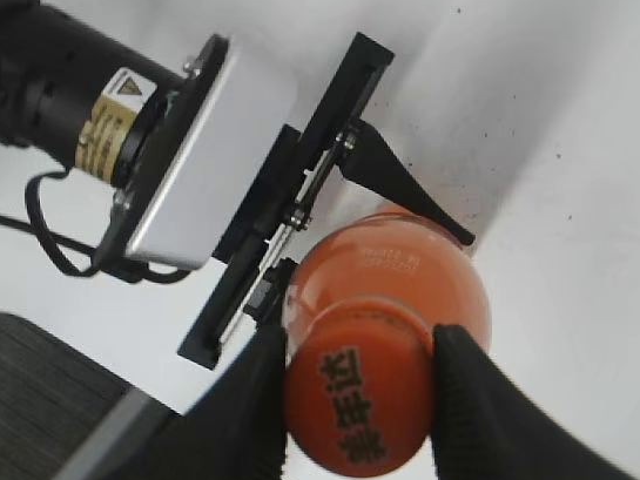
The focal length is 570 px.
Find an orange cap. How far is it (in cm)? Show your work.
Location: (358, 389)
Edges: (359, 301), (359, 477)
Size in the image = 477 - 301 = 176 px
Real size ≈ 3.2 cm
Distance = focal length * real size / size in the image = 570 * 3.2 / 176 = 10.4 cm
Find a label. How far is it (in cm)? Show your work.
Location: (128, 89)
Edges: (88, 172), (136, 73)
Size in the image = sqrt((136 - 88)^2 + (172 - 73)^2) = 110 px
Real size ≈ 4.2 cm
Distance = focal length * real size / size in the image = 570 * 4.2 / 110 = 21.8 cm
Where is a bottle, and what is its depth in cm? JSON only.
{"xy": [379, 408], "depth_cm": 10.2}
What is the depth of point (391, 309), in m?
0.112
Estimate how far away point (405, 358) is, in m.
0.103
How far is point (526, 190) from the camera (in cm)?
32.7
